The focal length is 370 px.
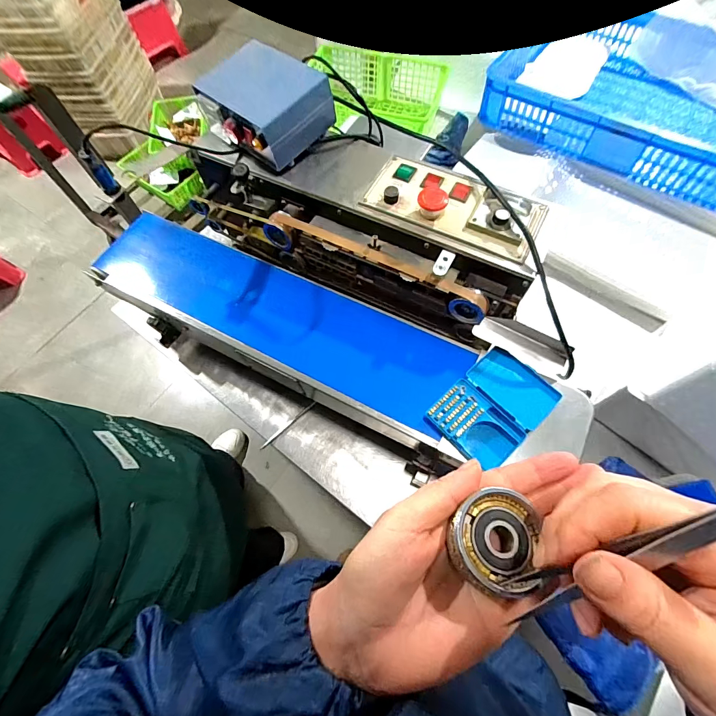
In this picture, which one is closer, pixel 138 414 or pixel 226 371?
pixel 226 371

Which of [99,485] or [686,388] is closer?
[99,485]

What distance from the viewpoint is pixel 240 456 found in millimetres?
1311

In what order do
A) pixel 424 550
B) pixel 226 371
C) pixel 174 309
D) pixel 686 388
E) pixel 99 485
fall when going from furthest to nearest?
pixel 226 371, pixel 174 309, pixel 686 388, pixel 99 485, pixel 424 550

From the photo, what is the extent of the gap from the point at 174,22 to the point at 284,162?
232.3cm

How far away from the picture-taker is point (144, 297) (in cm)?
58.8

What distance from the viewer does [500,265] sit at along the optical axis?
456 millimetres

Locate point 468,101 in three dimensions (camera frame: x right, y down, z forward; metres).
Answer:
(0.272, -0.633, 0.910)

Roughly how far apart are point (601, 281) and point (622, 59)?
23.79 inches

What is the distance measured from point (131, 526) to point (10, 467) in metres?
0.131

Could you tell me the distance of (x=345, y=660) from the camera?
179mm

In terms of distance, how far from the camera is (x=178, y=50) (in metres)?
2.026

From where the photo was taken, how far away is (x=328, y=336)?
1.759 feet

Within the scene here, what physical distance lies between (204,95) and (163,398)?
1203mm

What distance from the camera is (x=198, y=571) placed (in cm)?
51.4

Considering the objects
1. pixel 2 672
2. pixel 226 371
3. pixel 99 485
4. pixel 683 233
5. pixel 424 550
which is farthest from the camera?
pixel 683 233

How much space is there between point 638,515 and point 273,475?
51.00 inches

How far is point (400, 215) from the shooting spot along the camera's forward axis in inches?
19.32

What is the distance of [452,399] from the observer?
458mm

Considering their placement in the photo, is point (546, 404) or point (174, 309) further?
point (174, 309)

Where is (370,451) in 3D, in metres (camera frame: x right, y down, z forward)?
(0.020, 0.155, 0.615)

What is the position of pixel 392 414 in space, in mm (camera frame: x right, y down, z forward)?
(47, 77, 497)

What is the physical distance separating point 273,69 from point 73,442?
1.696ft
